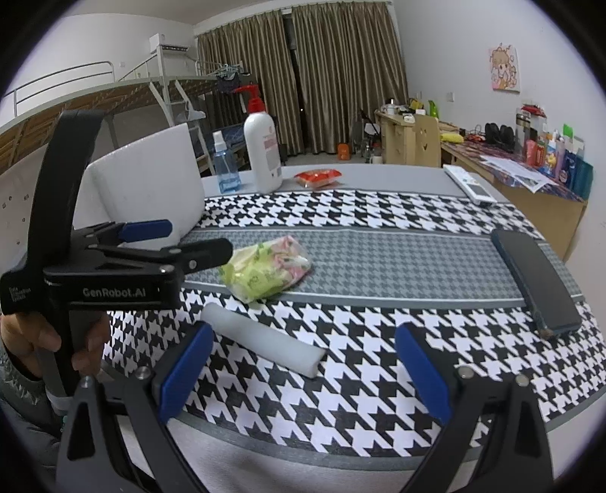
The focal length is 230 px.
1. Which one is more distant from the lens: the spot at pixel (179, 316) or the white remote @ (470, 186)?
white remote @ (470, 186)
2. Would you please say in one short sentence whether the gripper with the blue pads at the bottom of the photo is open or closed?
The gripper is open.
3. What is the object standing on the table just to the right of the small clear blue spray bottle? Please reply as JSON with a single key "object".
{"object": "white pump bottle with a red top"}
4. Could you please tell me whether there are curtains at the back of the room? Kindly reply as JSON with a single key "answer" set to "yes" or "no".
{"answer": "yes"}
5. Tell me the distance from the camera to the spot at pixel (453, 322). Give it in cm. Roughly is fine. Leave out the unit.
16
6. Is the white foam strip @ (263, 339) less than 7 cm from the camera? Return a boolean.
false
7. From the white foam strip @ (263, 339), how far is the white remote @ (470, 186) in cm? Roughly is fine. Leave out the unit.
41
